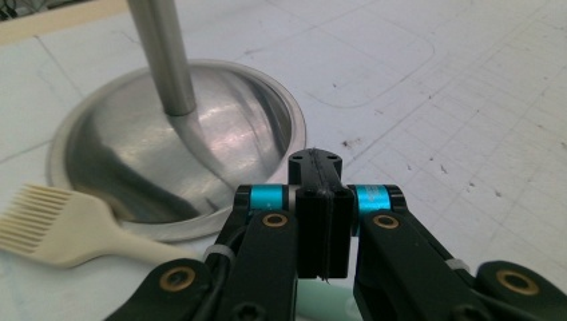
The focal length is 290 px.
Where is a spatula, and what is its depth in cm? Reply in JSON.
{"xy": [59, 229], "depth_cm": 13.6}
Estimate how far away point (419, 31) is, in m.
0.279
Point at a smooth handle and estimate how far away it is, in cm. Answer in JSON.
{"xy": [170, 71], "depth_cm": 14.3}
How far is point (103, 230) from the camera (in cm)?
13.5
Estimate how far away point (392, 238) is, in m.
0.065
